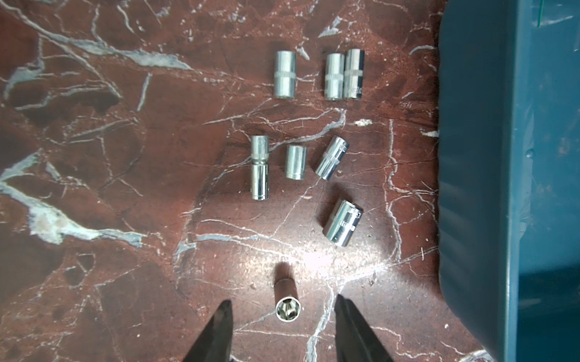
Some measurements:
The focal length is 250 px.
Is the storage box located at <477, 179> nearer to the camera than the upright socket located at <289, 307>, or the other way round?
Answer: Of the upright socket located at <289, 307> and the storage box located at <477, 179>, the one in front from the camera's view is the storage box.
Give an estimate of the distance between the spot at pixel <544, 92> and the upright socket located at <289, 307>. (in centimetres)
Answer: The distance separating the spot at pixel <544, 92> and the upright socket located at <289, 307> is roughly 21.5 centimeters.
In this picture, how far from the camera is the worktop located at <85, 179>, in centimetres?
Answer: The worktop located at <85, 179> has a depth from the camera of 14.7 centimeters.
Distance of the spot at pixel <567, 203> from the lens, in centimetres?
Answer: The camera depth at the spot at pixel <567, 203> is 18.5 centimeters.
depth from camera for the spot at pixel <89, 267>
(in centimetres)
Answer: The spot at pixel <89, 267> sits 15.7 centimeters from the camera.
